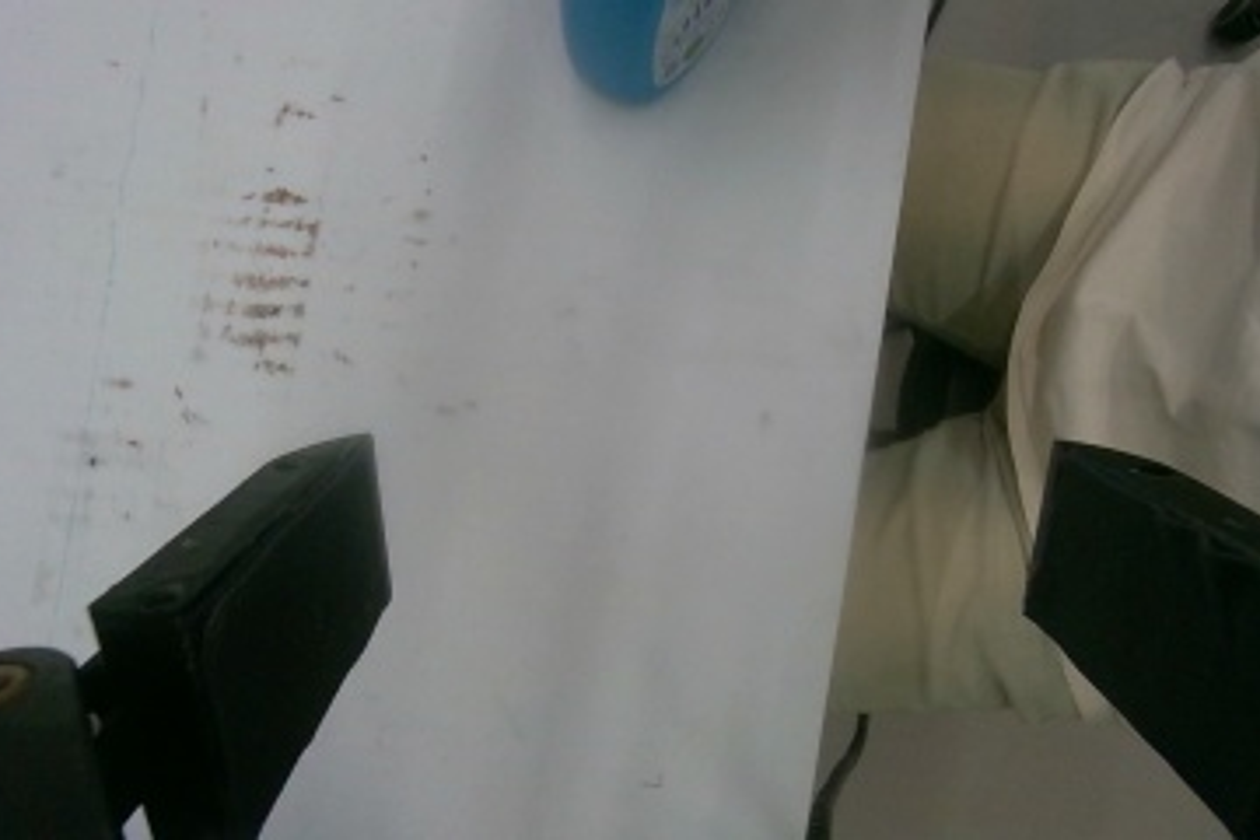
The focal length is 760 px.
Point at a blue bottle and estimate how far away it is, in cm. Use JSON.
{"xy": [638, 40], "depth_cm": 24.6}
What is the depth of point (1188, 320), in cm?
34.5
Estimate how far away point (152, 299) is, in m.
0.294
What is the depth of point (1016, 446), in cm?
39.9
